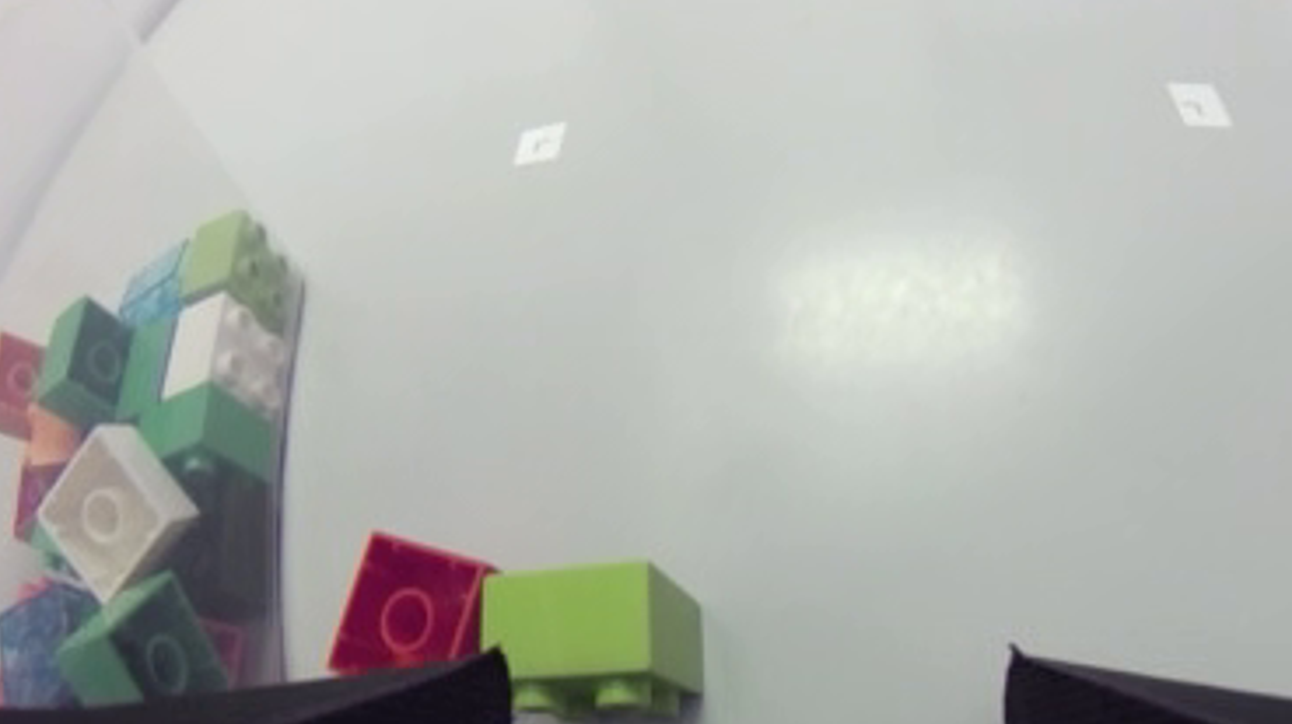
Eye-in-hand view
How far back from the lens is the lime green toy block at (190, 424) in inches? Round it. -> 6 in
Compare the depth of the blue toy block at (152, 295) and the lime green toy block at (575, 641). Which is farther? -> the blue toy block
